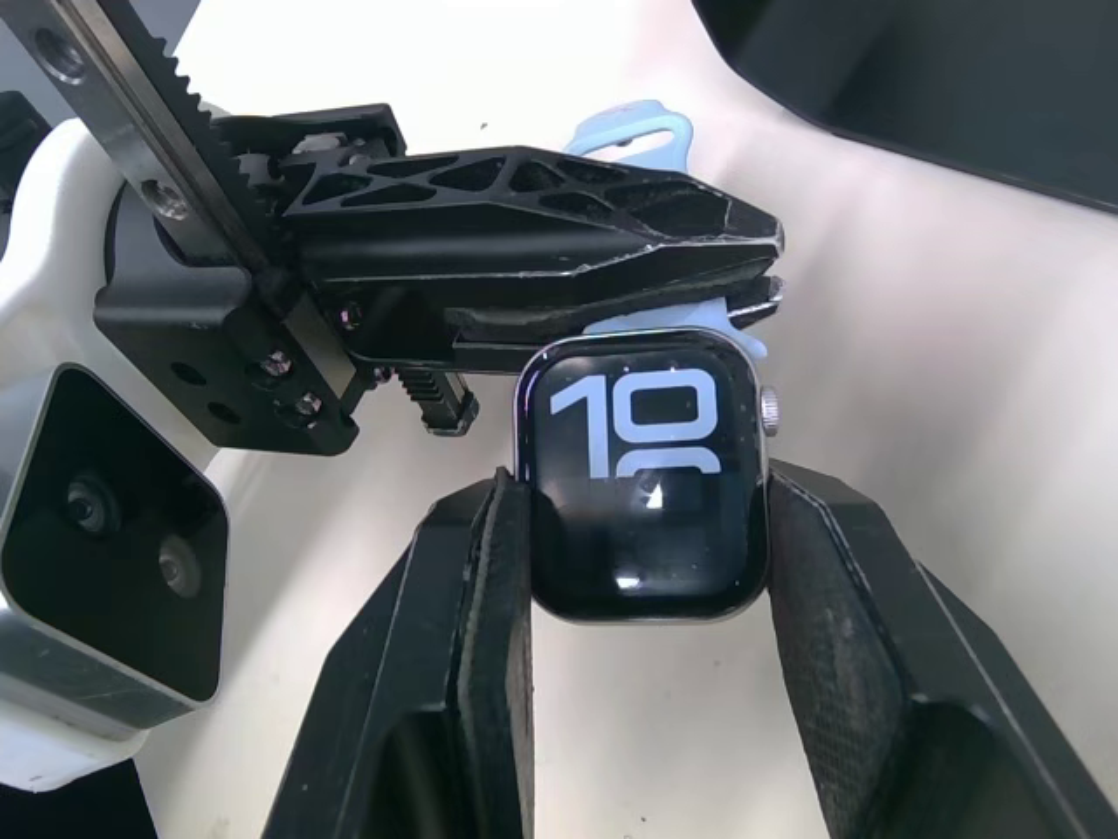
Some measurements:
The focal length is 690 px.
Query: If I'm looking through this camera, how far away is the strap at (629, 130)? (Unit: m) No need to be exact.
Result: 0.12 m from the camera.
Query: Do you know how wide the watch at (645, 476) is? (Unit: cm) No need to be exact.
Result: That'd be about 3 cm.
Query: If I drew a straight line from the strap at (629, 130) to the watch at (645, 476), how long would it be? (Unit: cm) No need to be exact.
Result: Approximately 7 cm.
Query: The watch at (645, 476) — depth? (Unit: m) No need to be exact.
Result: 0.09 m from the camera.
